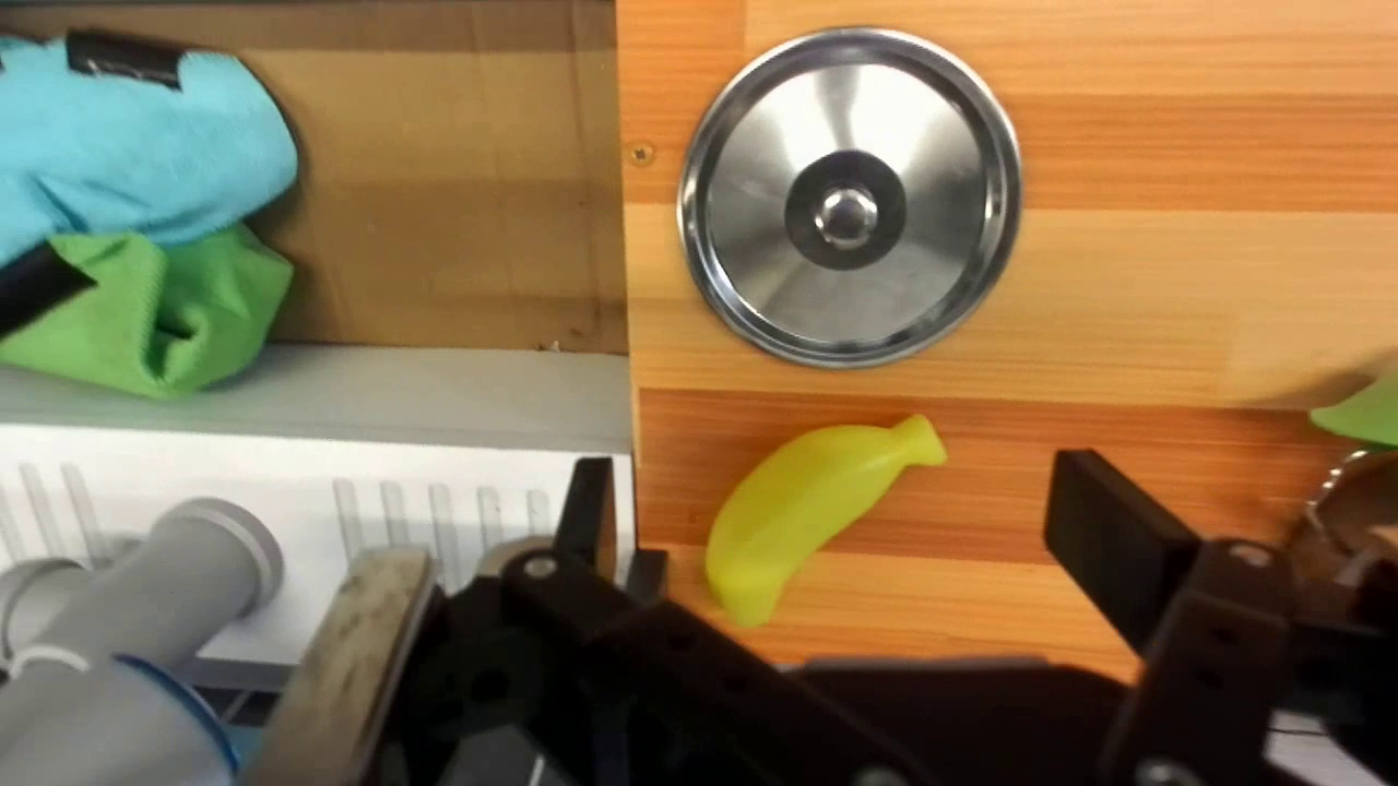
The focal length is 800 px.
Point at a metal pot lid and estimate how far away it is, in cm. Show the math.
Location: (852, 162)
Endpoints: (678, 198), (1020, 198)
Apparent span = 1020 - 678 = 342 px
Actual span ~ 9.9 cm
Distance from the camera = focal length * actual span / apparent span = 800 * 9.9 / 342 = 23.2 cm
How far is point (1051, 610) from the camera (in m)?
0.284
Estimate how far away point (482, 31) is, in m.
0.316
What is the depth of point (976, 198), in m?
0.232
